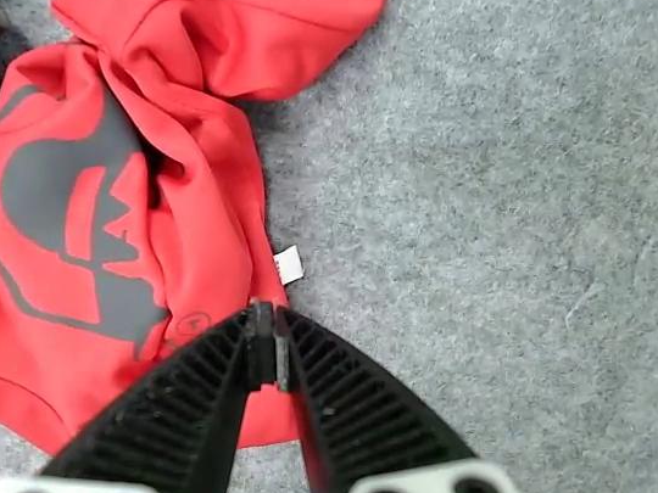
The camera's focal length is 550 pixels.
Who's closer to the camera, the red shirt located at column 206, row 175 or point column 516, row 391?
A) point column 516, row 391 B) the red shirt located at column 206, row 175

B

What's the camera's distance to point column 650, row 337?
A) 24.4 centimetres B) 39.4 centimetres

A

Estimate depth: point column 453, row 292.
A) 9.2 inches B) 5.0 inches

A

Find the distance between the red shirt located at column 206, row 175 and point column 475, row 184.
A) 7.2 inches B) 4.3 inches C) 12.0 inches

B

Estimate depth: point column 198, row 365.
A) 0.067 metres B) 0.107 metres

B

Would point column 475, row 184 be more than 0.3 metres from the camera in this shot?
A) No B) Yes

A

